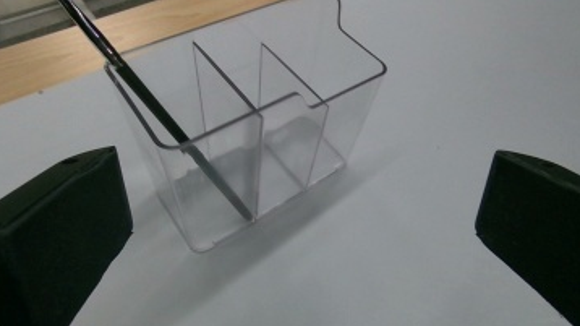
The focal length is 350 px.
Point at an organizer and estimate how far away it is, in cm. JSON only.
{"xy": [263, 81], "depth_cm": 21.4}
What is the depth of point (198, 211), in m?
0.177
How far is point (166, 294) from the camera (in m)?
0.199
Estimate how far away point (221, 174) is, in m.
0.159
